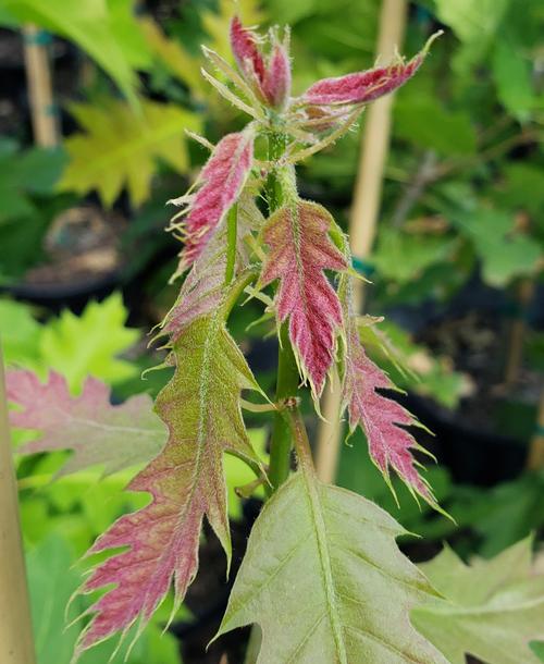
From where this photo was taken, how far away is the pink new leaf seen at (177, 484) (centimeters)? 33.2 centimeters
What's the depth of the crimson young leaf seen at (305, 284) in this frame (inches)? 12.5 inches
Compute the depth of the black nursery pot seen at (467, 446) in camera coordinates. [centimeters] 122.4 centimeters
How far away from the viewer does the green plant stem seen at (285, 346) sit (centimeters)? 34.0 centimeters
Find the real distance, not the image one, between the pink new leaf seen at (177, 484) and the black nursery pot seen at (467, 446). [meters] 0.919 meters
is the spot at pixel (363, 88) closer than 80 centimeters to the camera yes
